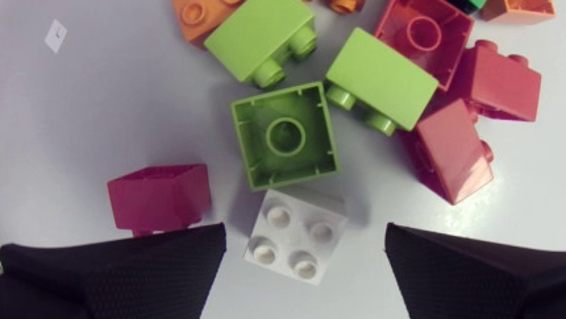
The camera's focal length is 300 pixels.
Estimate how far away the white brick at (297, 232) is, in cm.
11.1
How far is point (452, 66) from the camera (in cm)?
9.4
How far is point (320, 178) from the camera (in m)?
0.123
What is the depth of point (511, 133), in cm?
11.8
